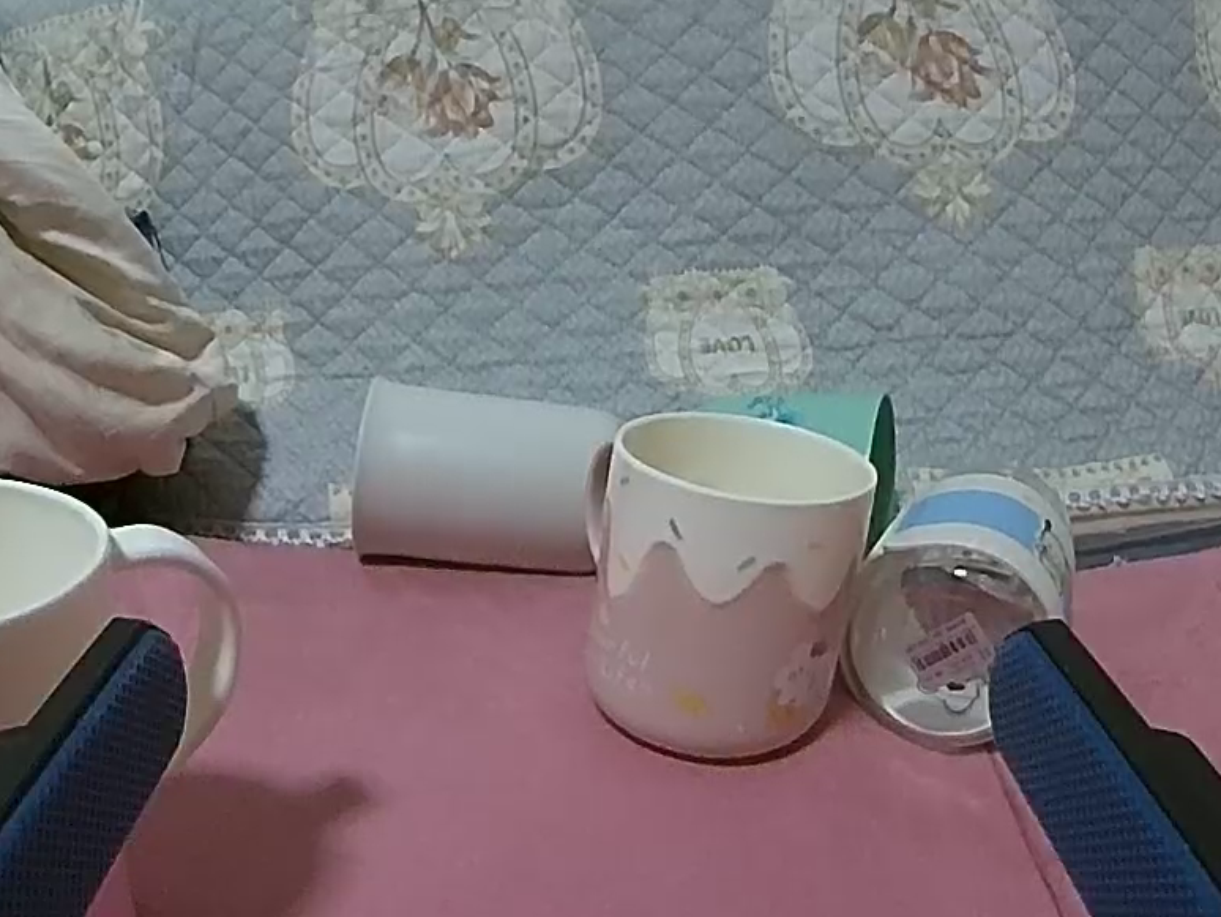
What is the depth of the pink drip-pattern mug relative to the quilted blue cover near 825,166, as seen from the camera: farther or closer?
Closer
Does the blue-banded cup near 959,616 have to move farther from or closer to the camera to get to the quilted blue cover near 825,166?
Farther
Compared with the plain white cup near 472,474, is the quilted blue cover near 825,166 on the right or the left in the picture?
Right
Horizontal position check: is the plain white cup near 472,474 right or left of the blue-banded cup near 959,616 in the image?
Left
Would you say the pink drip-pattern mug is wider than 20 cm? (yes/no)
No
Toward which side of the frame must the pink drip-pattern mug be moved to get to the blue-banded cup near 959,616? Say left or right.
Right
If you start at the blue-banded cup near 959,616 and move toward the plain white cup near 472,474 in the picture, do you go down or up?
Up
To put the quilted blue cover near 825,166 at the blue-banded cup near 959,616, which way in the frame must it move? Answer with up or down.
Down
